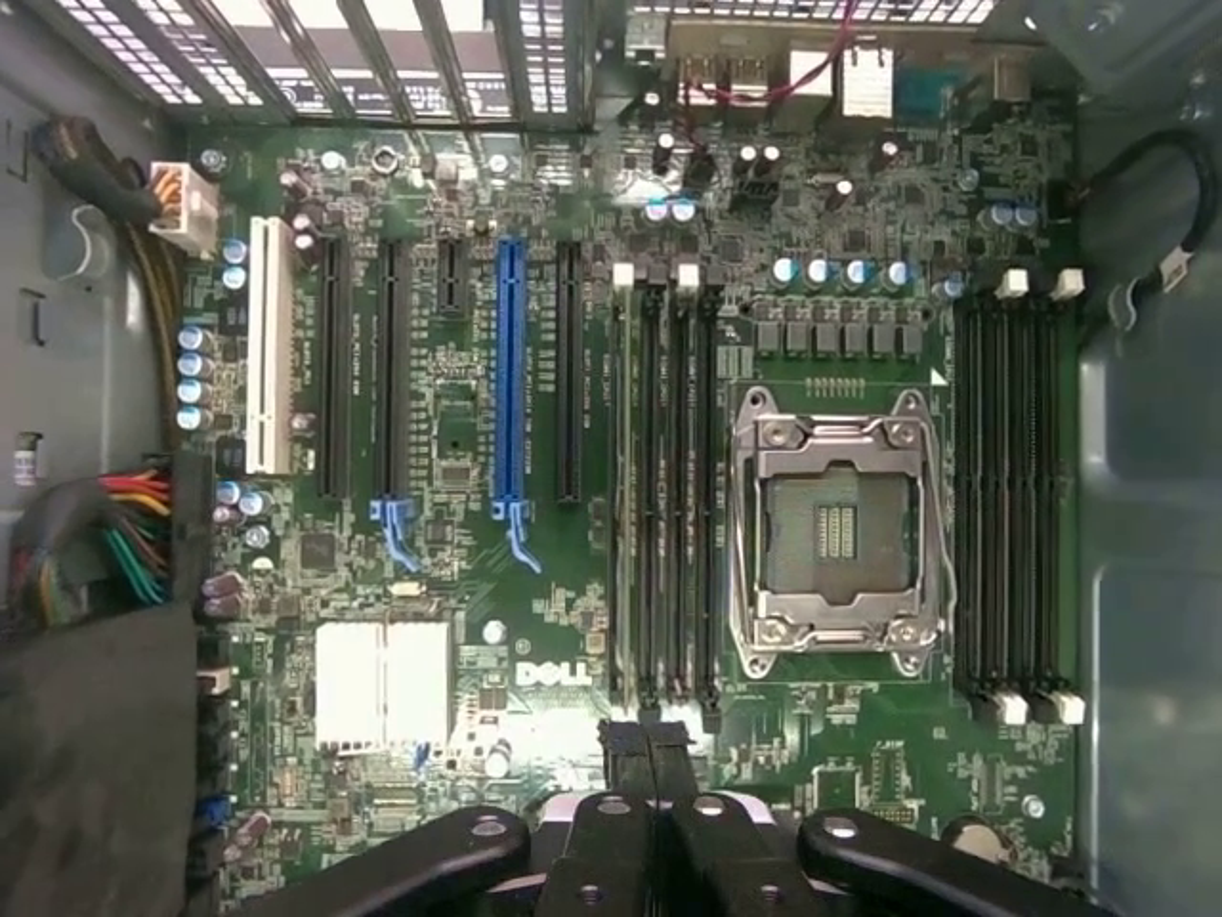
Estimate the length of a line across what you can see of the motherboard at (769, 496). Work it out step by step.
Real span ≈ 30.2 cm
Edges: (215, 513), (1074, 487)
Apparent span = sqrt((1074 - 215)^2 + (513 - 487)^2) = 859 px
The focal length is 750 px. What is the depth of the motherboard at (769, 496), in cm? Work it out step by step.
Depth = focal length * real span / apparent span = 750 * 30.2 / 859 = 26.4 cm
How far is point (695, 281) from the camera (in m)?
0.250
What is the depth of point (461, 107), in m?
0.254
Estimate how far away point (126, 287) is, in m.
0.242
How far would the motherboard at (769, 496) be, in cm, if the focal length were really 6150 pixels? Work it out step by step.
Depth = focal length * real span / apparent span = 6150 * 30.2 / 859 = 216.2 cm
